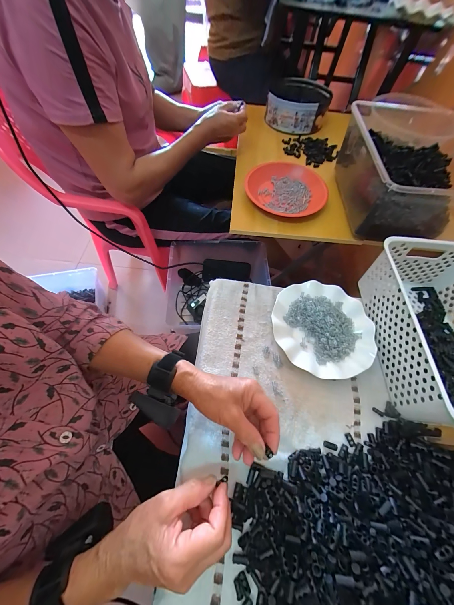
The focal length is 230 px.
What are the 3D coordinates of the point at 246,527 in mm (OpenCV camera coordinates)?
(25, 285, 286)

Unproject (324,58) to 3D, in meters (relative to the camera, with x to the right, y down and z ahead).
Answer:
(0.528, -1.330, 1.226)

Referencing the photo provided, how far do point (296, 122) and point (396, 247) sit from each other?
1.676 ft

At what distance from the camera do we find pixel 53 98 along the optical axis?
0.375m

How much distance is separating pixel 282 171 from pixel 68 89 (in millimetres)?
447

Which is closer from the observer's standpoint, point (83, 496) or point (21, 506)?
point (21, 506)

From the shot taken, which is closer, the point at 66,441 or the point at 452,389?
the point at 66,441

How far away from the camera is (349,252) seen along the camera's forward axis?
2.307 ft

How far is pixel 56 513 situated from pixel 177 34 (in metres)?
2.529

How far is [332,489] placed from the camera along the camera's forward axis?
292mm

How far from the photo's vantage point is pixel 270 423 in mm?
289

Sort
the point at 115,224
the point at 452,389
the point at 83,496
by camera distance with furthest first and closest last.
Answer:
the point at 115,224
the point at 452,389
the point at 83,496

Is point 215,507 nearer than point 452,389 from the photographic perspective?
Yes

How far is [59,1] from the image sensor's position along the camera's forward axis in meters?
0.324

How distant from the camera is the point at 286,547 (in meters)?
0.265

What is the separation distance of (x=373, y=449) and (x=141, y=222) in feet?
2.194

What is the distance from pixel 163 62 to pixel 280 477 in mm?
2702

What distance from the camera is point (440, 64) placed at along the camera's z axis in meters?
1.320

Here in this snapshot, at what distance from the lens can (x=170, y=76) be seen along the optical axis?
5.899ft

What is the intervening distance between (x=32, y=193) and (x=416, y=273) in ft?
7.913

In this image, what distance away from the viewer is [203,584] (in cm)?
26.3

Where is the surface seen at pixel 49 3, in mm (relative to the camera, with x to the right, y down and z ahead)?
(-247, -416, 314)

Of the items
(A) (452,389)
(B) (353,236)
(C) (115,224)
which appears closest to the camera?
(A) (452,389)
